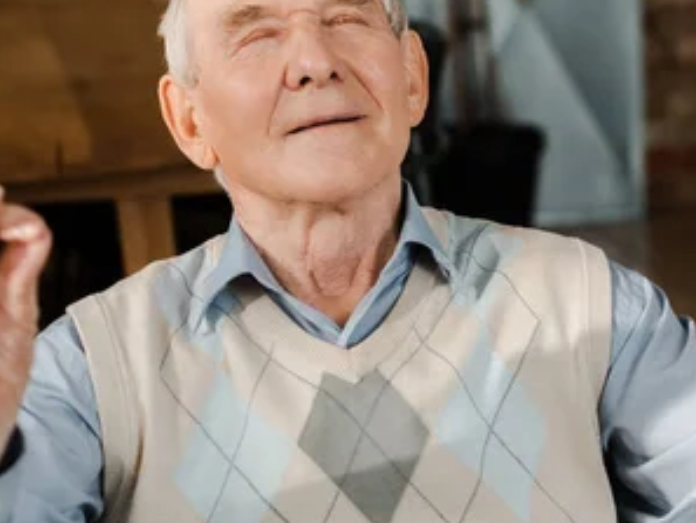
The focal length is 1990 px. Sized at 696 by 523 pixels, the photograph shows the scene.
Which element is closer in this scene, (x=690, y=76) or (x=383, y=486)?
(x=383, y=486)

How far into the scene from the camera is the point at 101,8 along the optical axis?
191 inches

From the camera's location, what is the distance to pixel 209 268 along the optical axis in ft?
5.52

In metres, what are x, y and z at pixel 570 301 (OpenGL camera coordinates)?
(0.19, -0.03, -1.67)

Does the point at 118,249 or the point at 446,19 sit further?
the point at 446,19

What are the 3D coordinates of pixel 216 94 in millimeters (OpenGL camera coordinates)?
(-109, 139, -1672)

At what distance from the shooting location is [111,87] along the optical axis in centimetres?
359

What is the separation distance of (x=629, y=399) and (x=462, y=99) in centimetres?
451

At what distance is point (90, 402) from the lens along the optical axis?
5.19ft

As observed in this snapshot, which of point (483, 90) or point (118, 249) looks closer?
point (118, 249)

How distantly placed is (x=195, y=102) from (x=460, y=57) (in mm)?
4442

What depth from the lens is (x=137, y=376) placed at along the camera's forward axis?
5.24 ft

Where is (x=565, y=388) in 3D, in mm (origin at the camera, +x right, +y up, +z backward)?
(180, -105, -1641)

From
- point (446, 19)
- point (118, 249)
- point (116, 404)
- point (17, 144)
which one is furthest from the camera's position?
point (446, 19)

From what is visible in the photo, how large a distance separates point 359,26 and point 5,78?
85.9 inches

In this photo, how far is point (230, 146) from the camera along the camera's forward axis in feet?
5.47

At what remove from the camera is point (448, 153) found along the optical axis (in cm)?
551

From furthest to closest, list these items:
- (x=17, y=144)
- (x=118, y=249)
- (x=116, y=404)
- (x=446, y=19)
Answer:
(x=446, y=19), (x=118, y=249), (x=17, y=144), (x=116, y=404)

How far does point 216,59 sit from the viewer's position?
168cm

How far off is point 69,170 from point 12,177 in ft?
0.27

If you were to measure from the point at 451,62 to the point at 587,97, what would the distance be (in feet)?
1.43

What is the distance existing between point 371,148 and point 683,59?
4.90 meters

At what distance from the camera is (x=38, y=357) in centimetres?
160
